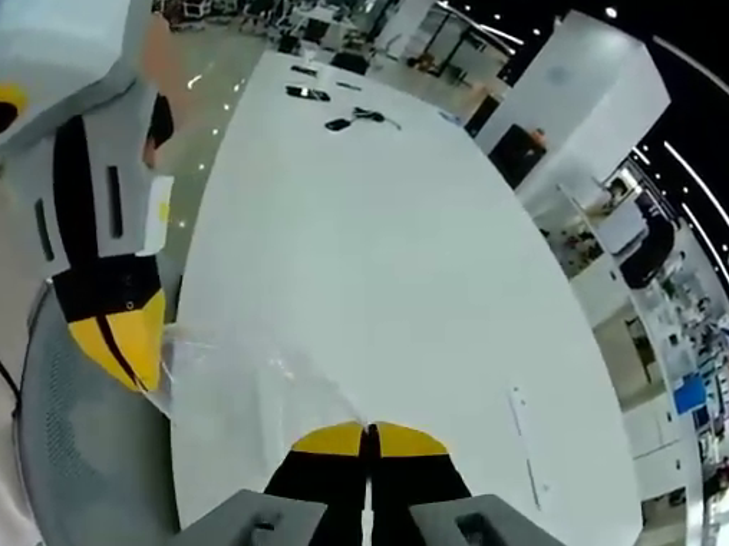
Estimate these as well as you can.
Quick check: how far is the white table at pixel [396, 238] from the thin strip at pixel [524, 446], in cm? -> Roughly 50.7 cm.
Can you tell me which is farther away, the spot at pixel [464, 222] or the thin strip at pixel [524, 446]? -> The spot at pixel [464, 222], I'd say.
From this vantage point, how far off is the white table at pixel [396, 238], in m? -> About 0.646 m from the camera.
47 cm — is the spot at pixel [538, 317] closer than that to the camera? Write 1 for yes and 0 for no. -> 0
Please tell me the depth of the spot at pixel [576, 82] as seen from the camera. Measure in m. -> Looks like 1.834 m.
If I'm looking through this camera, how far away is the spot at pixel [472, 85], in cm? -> Roughly 456.3 cm from the viewpoint.
